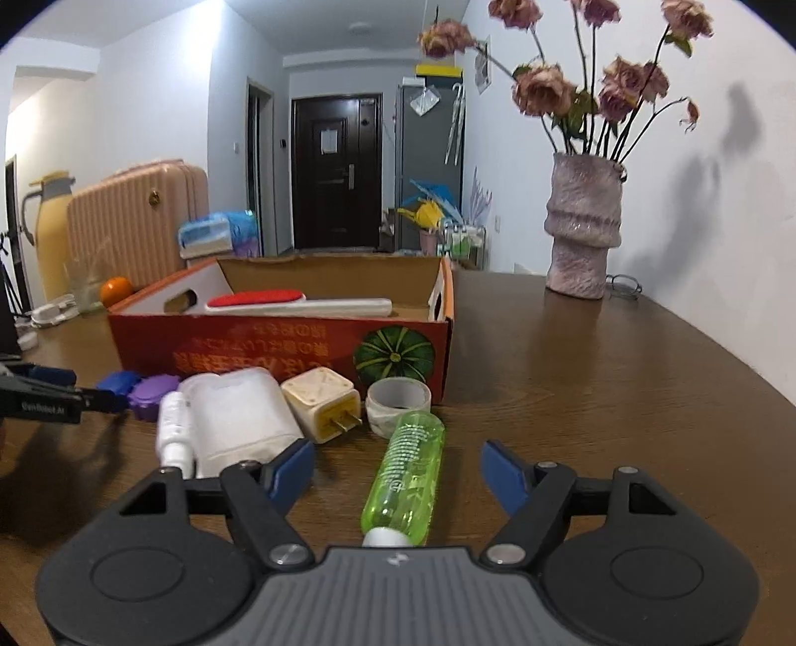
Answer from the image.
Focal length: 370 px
> Measuring sideways from the white spray bottle at pixel (174, 433), which edge of the frame, left or right, could a ruler reach only in the longest distance?
Right
> If this photo were flipped top-to-bottom, on which side of centre would the frosted white container at pixel (239, 418) be: right or left?
Left
> Cropping steadily from the right border, which object starts losing pixels first: the white spray bottle at pixel (174, 433) or the tape roll at pixel (398, 398)?
The tape roll
